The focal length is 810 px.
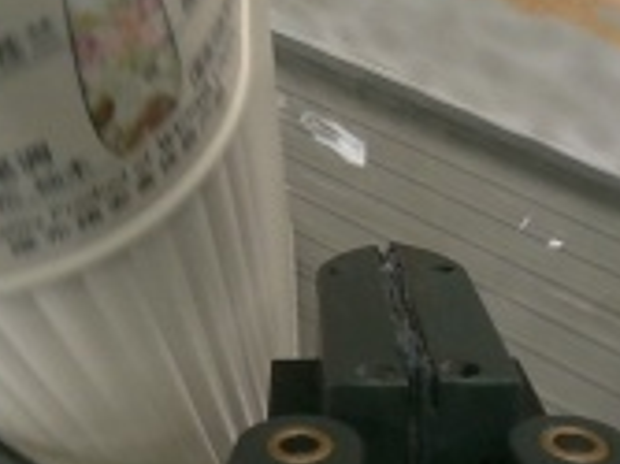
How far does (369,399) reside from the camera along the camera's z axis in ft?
0.26

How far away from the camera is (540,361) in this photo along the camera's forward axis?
0.626 ft

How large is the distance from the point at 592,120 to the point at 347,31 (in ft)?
0.24

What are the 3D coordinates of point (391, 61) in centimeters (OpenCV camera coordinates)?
(2.4, -4.9, 23.6)

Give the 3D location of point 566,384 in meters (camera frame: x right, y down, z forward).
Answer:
(0.060, 0.036, 0.188)

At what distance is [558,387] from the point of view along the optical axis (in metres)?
0.19

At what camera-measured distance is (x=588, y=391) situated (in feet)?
0.61

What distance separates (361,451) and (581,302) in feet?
0.47

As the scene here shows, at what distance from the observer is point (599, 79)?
0.20 meters

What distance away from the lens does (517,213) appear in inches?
8.39

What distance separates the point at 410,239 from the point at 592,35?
66mm

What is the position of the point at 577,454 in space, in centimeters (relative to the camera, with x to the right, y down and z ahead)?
(2.3, 1.9, 6.9)

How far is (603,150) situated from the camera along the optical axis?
21.4cm

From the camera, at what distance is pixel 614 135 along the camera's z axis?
20.9 cm

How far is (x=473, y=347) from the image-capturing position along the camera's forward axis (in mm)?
85
